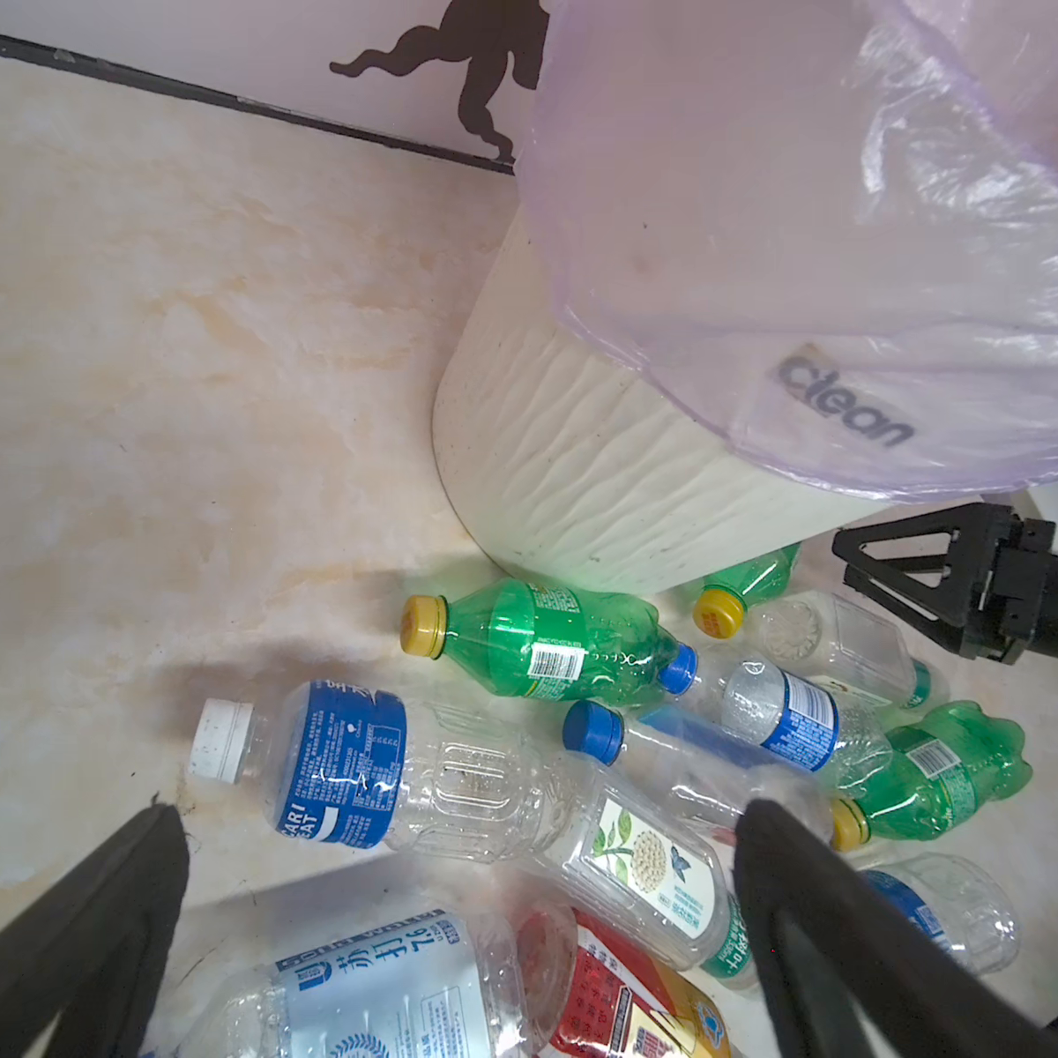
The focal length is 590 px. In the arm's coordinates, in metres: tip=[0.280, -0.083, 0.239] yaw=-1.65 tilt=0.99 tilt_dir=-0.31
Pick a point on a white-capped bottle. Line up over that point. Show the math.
White-capped bottle: pixel (371, 769)
Where the gripper would land: (286, 842)
Gap right in the image ~ 0.026 m
Gap up in the image ~ 0.026 m
Image right, in the arm's axes = (cos(yaw), sin(yaw)) = (cos(-1.65), sin(-1.65)) = (-0.079, -0.997)
Image up, in the arm's axes = (-sin(yaw), cos(yaw)) = (0.997, -0.079)
Move = gap right * image right + gap up * image up = 0.026 * (-0.079, -0.997) + 0.026 * (0.997, -0.079) = (0.024, -0.028) m
New position = tip + move = (0.280, -0.083) + (0.024, -0.028) = (0.304, -0.111) m
Length of the move = sqrt(0.024**2 + (-0.028)**2) = 0.037 m
Lined up to begin with (within 0.02 m)? 0.037 >= 0.02, so no
